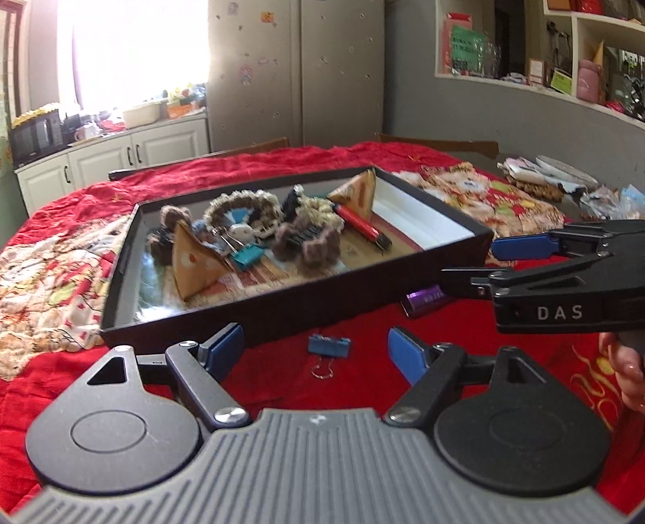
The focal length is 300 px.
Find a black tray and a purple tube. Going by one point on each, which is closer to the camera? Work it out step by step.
Black tray: pixel (281, 312), depth ≈ 18.4 cm
Purple tube: pixel (427, 300), depth ≈ 21.5 cm
Comparison: 18.4 < 21.5
Answer: black tray
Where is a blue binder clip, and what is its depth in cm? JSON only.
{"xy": [328, 346], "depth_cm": 18.5}
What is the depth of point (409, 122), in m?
1.41
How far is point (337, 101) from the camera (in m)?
1.38
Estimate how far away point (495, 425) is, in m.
0.05
